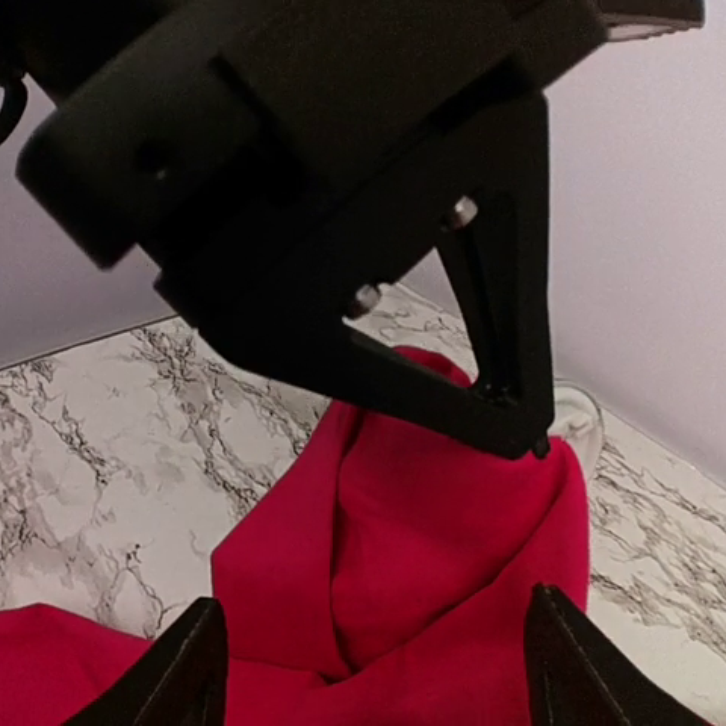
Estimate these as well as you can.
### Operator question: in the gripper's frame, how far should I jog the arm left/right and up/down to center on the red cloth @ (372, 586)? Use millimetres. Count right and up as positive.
+1, -36

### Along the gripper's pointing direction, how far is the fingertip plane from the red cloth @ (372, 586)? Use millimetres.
39

